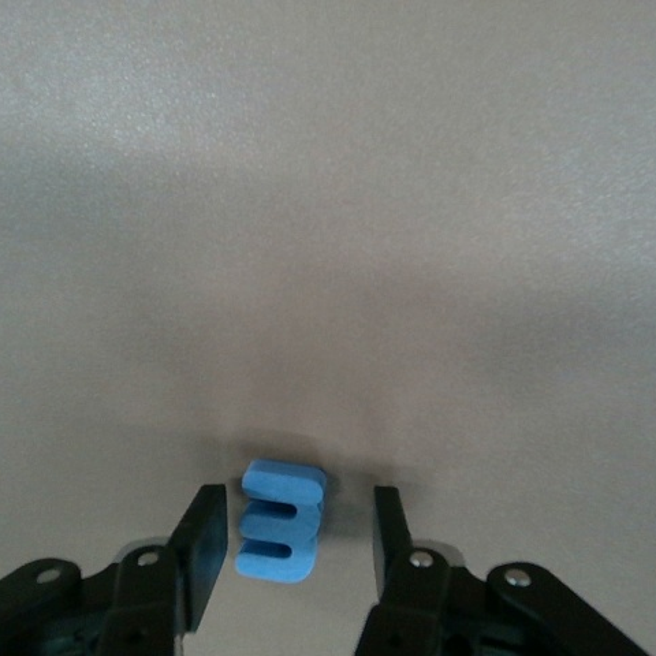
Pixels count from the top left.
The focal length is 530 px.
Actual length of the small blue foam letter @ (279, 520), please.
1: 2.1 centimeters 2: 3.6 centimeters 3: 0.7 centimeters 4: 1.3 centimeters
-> 2
